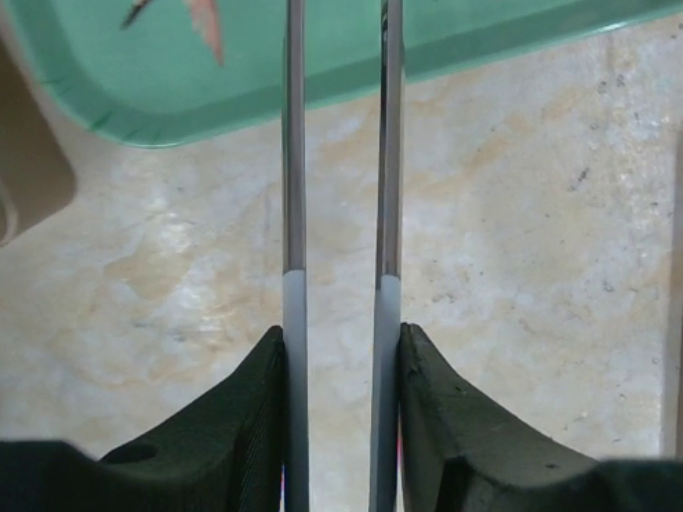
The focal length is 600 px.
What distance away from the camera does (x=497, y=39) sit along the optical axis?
22.0 cm

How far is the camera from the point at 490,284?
263 mm

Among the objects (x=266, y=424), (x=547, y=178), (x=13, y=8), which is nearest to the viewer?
(x=266, y=424)

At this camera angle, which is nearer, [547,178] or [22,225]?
[22,225]

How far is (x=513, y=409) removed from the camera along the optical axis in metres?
0.286

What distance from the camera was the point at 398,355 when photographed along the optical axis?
0.428 ft

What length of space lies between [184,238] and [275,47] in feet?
0.296

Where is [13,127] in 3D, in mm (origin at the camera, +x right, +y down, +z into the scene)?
(-124, -48, 224)

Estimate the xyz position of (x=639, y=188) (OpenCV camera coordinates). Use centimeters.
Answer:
(12.3, -2.8, 24.5)

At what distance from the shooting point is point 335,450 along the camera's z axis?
0.299 metres

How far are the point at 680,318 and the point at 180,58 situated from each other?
0.241 metres

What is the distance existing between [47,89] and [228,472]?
20.3 centimetres

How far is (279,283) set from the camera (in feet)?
0.877

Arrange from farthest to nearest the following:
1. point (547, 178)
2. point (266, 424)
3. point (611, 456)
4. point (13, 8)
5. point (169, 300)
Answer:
point (611, 456) → point (169, 300) → point (547, 178) → point (13, 8) → point (266, 424)

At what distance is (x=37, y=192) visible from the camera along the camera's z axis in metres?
0.226

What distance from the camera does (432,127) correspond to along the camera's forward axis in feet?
0.788

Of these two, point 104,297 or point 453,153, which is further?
point 104,297

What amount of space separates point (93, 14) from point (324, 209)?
0.382ft

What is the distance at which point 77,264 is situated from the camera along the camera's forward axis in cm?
26.8

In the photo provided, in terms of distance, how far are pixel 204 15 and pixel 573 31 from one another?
0.445 ft

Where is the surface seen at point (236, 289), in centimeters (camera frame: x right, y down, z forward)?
(-4.7, 1.5, 26.9)

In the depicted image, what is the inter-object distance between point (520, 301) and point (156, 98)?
0.580 ft

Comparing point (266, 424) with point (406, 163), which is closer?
point (266, 424)
